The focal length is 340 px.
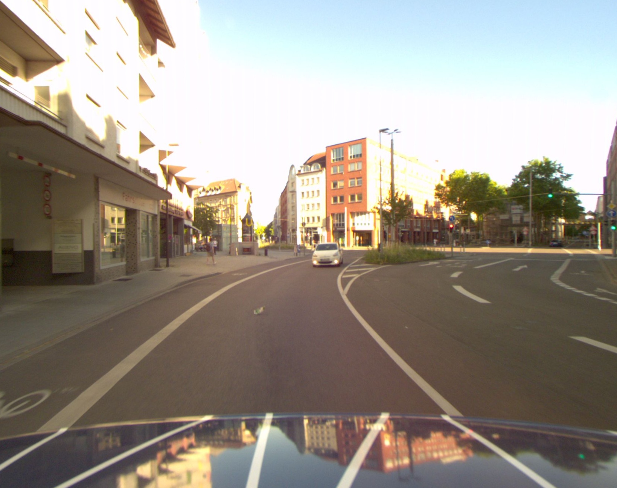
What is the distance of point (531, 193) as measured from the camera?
6700 cm

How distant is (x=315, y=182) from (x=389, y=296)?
70.0 meters

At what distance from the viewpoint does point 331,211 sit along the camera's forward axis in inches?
3009

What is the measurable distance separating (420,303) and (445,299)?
1202 mm

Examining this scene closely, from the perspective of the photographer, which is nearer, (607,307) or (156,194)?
(607,307)

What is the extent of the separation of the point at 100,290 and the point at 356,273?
11355 mm

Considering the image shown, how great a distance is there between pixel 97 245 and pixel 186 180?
64.8 ft

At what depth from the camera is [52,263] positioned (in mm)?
10265

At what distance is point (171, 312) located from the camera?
8117 mm

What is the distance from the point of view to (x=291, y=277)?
16.3 metres

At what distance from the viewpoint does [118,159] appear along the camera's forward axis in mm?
12917

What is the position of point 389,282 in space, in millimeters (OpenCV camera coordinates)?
(3051, 1492, 13822)

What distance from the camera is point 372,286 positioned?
41.7ft

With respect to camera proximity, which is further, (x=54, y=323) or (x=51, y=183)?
(x=51, y=183)

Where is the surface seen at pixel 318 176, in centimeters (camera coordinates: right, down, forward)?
(177, -1529, 7830)

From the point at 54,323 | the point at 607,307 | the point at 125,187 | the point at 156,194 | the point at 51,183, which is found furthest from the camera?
the point at 156,194

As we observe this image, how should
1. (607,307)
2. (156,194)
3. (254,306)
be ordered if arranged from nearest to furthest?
(254,306), (607,307), (156,194)

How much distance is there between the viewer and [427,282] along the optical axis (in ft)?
46.3

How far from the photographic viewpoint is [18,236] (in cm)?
1044

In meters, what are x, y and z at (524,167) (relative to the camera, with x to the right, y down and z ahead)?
(44.78, -16.06, 78.04)

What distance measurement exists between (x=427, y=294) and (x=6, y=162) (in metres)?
12.7

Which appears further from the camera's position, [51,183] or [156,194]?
[156,194]

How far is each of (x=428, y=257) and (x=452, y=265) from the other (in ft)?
14.8
